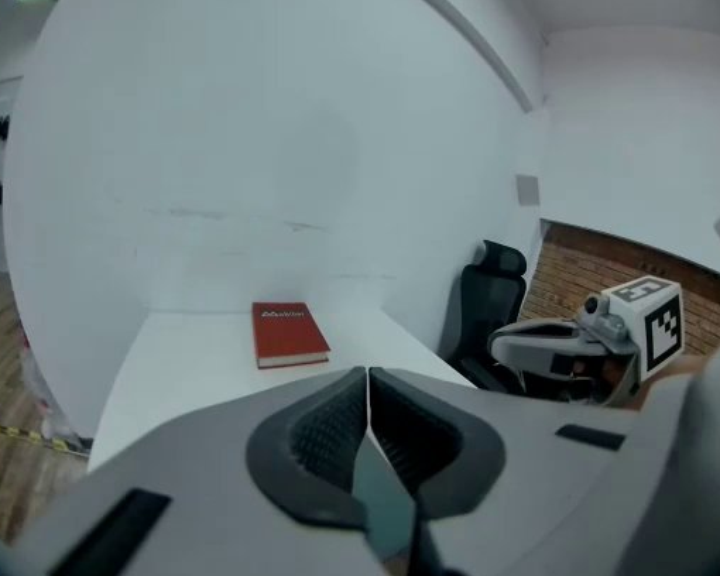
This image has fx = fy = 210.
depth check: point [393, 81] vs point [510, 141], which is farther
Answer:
point [510, 141]
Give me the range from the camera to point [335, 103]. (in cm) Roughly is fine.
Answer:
48 cm
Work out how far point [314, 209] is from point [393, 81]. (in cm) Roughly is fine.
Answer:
53 cm
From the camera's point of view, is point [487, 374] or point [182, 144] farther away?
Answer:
point [487, 374]
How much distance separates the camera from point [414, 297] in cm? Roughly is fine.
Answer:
95 cm
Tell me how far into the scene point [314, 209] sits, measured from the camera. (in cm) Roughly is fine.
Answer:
59 cm
